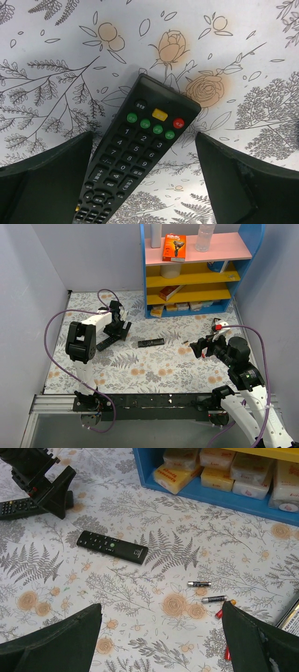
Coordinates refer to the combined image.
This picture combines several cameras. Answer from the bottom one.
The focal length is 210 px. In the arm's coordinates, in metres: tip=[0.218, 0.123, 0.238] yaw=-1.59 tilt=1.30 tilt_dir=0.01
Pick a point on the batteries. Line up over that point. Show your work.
Batteries: at (214, 599)
Going straight down, the gripper lands at: (176, 647)
Offset right in the picture: about 0.068 m
Offset up in the picture: about 0.080 m
Picture right, in the arm's axes = (cos(yaw), sin(yaw)) = (cos(-1.59), sin(-1.59)) = (-0.019, -1.000)
Picture up, in the arm's axes = (-sin(yaw), cos(yaw)) = (1.000, -0.019)
Move = offset right * picture right + offset up * picture up = 0.068 * (-0.019, -1.000) + 0.080 * (1.000, -0.019) = (0.079, -0.070) m
Target = tip + move = (0.218, 0.123) + (0.079, -0.070) = (0.297, 0.053) m
Length of the move = sqrt(0.079^2 + (-0.070)^2) = 0.106 m
Lined up to begin with (within 0.02 m)? 0.106 >= 0.02, so no
